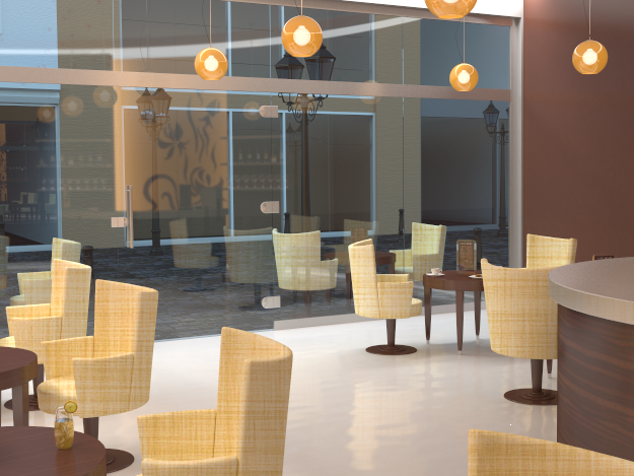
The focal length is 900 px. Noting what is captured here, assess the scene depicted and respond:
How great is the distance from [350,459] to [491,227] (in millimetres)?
6040

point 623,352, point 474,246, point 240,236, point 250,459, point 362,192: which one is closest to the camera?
point 250,459

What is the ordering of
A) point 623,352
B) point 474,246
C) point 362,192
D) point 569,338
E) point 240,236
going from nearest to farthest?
1. point 623,352
2. point 569,338
3. point 474,246
4. point 240,236
5. point 362,192

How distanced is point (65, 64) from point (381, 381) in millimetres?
4134

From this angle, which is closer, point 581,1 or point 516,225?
point 581,1

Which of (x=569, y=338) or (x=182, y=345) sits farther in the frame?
(x=182, y=345)

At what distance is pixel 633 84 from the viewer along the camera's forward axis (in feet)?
30.3

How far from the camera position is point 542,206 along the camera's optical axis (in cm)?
1059

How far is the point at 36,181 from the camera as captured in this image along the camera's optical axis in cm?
830

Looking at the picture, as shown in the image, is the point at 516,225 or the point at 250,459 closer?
the point at 250,459

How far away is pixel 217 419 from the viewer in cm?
376

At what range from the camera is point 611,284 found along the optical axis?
4.39m

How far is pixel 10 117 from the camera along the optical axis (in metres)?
8.17

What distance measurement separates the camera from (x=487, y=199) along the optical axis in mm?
10743

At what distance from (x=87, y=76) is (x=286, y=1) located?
7.40 feet

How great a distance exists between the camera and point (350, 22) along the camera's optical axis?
9.73 meters

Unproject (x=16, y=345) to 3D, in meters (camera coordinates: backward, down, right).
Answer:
(-6.27, 0.74, -2.07)

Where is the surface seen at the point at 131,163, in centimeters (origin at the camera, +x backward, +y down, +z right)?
(-871, -72, -179)

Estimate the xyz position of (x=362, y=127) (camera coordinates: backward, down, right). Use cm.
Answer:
(-988, -122, 50)

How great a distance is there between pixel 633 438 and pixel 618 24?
6.55m

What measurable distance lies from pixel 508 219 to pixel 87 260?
5099 millimetres

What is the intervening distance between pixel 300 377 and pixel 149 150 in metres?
2.87

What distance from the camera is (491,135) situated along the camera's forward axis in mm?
10721
